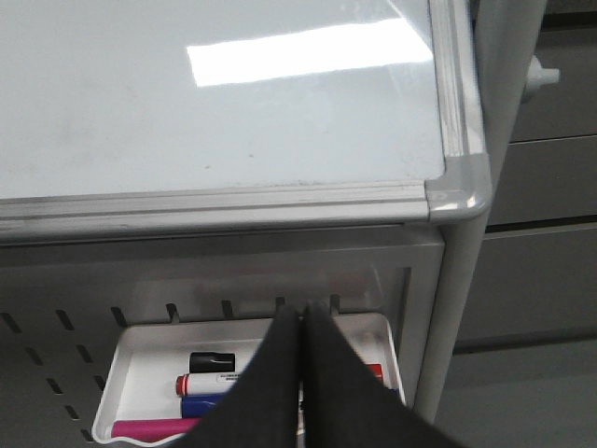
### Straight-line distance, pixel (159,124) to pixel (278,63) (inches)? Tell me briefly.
Between pixel (159,124) and pixel (278,63), the distance is 2.7 inches.

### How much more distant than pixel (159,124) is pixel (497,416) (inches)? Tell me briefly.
With pixel (159,124) set to zero depth, pixel (497,416) sits at 32.2 inches.

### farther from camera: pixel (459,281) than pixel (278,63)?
Yes

